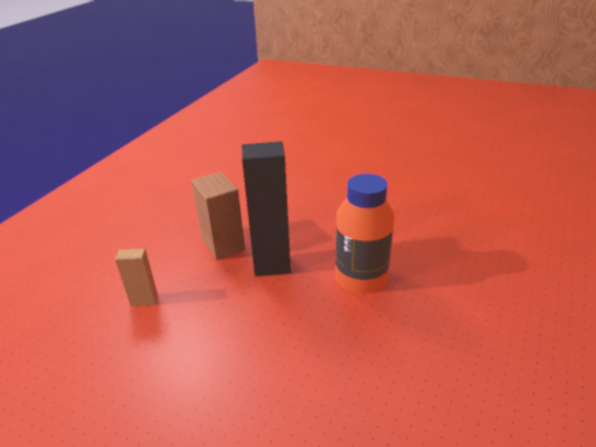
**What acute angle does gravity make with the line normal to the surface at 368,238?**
90°.

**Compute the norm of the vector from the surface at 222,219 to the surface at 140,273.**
8.8 cm.

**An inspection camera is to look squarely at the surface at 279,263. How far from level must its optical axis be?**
0°.

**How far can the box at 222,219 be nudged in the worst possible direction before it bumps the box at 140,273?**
6.4 cm.

